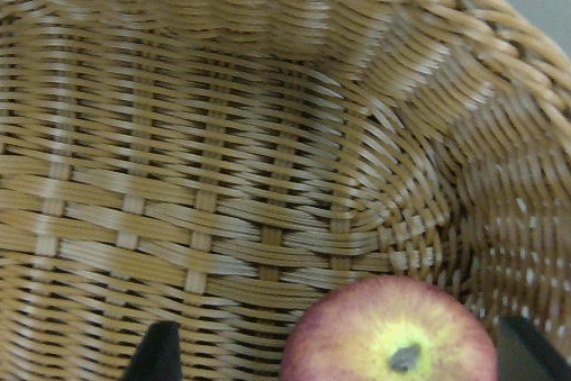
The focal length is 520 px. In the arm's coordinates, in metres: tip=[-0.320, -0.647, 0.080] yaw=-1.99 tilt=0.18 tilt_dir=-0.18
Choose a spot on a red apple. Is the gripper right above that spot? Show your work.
Red apple: at (388, 344)
Spot straight below the gripper: (333, 308)
Offset right in the picture ≈ 0.019 m
Offset up in the picture ≈ -0.010 m
Picture right, in the arm's axes = (cos(yaw), sin(yaw)) = (cos(-1.99), sin(-1.99)) = (-0.407, -0.913)
Picture up, in the arm's axes = (-sin(yaw), cos(yaw)) = (0.913, -0.407)
Move = offset right × picture right + offset up × picture up = 0.019 × (-0.407, -0.913) + (-0.010) × (0.913, -0.407) = (-0.017, -0.013) m
New position = tip + move = (-0.320, -0.647) + (-0.017, -0.013) = (-0.337, -0.660) m
Distance to move = √((-0.017)² + (-0.013)²) = 0.021 m
Lined up (within 0.02 m)? 0.021 ≥ 0.02, so no
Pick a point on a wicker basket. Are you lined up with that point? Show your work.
Wicker basket: at (218, 109)
Spot straight below the gripper: (333, 308)
Offset right in the picture ≈ -0.047 m
Offset up in the picture ≈ 0.078 m
Picture right, in the arm's axes = (cos(yaw), sin(yaw)) = (cos(-1.99), sin(-1.99)) = (-0.407, -0.913)
Picture up, in the arm's axes = (-sin(yaw), cos(yaw)) = (0.913, -0.407)
Move = offset right × picture right + offset up × picture up = -0.047 × (-0.407, -0.913) + 0.078 × (0.913, -0.407) = (0.090, 0.011) m
New position = tip + move = (-0.320, -0.647) + (0.090, 0.011) = (-0.230, -0.636) m
Distance to move = √(0.090² + 0.011²) = 0.091 m
Lined up (within 0.02 m)? 0.091 ≥ 0.02, so no
